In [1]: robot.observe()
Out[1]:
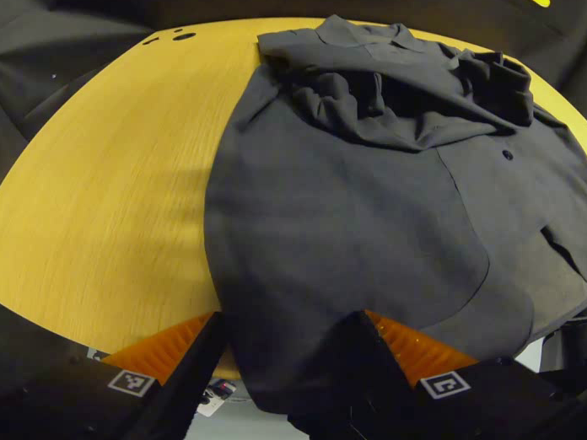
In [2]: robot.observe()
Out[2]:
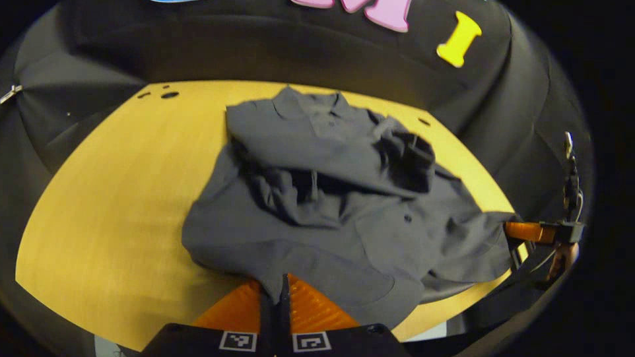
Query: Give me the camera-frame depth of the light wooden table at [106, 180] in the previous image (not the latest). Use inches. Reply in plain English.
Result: 7.8 inches or so.
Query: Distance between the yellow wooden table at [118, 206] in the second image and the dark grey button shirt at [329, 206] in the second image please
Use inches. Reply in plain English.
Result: Close to 11.1 inches.
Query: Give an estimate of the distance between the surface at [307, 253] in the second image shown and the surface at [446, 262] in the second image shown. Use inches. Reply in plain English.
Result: I'd say 8.1 inches.
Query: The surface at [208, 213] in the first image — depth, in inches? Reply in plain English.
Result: Somewhere near 6.9 inches.
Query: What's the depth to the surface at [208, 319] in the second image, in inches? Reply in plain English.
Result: Its depth is about 2.8 inches.
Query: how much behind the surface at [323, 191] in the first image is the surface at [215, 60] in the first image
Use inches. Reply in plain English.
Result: 5.9 inches more distance.
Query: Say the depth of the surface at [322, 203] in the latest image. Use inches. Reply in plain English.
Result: I'd say 10.2 inches.
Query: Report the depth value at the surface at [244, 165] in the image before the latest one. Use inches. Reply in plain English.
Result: Maybe 7.8 inches.
